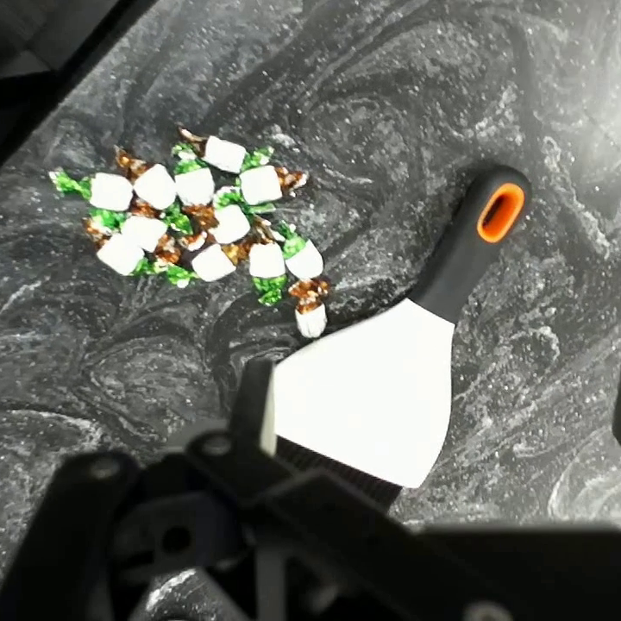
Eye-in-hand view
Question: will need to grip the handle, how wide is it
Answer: roughly 3.4 cm

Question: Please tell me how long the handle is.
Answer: roughly 9.8 cm

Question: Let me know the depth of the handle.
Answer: roughly 37.8 cm

